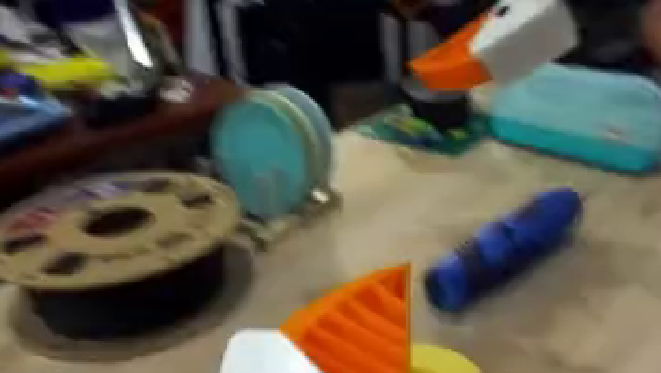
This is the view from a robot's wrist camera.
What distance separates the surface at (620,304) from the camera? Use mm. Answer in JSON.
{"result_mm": 520}
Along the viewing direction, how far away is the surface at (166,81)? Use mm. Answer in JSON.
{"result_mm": 1616}
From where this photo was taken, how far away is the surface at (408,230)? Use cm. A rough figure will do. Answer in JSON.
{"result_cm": 67}
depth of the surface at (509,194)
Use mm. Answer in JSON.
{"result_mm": 728}
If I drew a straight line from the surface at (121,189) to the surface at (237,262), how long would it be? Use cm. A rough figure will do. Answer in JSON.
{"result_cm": 12}
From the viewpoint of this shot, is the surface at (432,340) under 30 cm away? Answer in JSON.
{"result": false}
